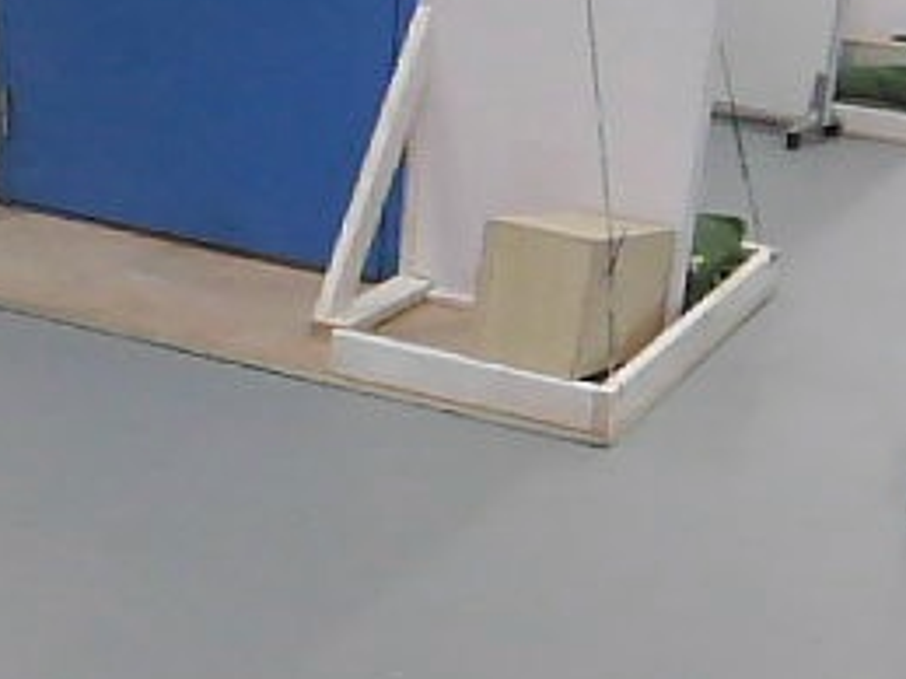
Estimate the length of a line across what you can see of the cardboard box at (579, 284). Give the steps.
Physical size ~ 26.6 cm
Opposite edges: (568, 380), (588, 220)
Size in the image = sqrt((588 - 568)**2 + (380 - 220)**2) = 161 px
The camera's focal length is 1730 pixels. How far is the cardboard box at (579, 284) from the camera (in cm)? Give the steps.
Distance = focal length * physical size / size in the image = 1730 * 26.6 / 161 = 285.8 cm
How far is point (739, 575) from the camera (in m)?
2.477
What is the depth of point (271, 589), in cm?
229.6
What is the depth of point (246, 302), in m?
3.372
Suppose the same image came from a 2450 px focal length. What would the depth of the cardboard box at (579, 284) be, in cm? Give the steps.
Distance = focal length * physical size / size in the image = 2450 * 26.6 / 161 = 404.8 cm
